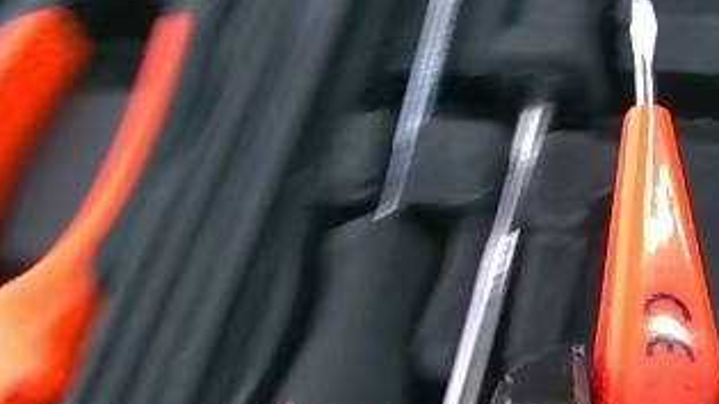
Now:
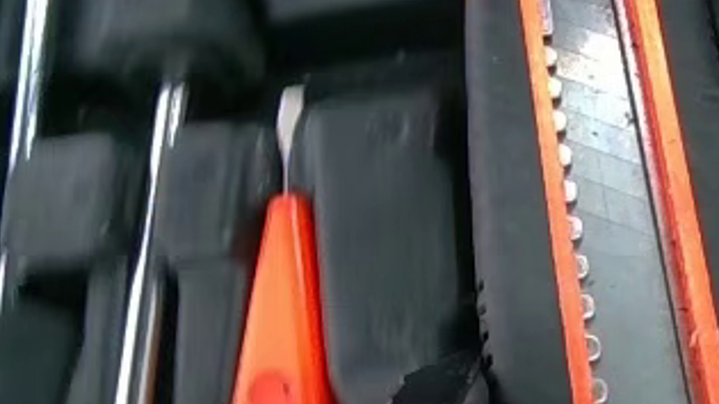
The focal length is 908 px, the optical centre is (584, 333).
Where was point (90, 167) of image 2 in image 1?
[478, 143]
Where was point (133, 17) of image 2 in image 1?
[527, 44]
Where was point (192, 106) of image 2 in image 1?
[549, 118]
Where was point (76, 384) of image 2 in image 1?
[437, 297]
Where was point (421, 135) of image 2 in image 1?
out of view
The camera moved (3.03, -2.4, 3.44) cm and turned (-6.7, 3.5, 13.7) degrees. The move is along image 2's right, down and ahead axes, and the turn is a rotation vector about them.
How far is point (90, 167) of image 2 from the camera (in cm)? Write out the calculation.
In image 1: (478, 143)
Lens distortion: small
With the camera's turn undone = (478, 143) rotated by (6.7, -3.5, -13.7) degrees = (361, 66)
Shift in x = 361 - 90 = 271 px
Pixels from centre = 361 - 584 = -223 px
Depth = (focal length * move right - pixels from centre * move ahead) / shift = (908 * 3.03 - (-223) * 3.44) / 271 = (2751.24 - (-767.12)) / 271 = 3518.36 / 271 = 13.0 cm
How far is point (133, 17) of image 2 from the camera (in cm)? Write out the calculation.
In image 1: (527, 44)
Lens distortion: small
With the camera's turn undone = (527, 44) rotated by (6.7, -3.5, -13.7) degrees = (384, -50)
Shift in x = 384 - 133 = 251 px
Pixels from centre = 384 - 584 = -200 px
Depth = (focal length * move right - pixels from centre * move ahead) / shift = (908 * 3.03 - (-200) * 3.44) / 251 = (2751.24 - (-688)) / 251 = 3439.24 / 251 = 13.7 cm
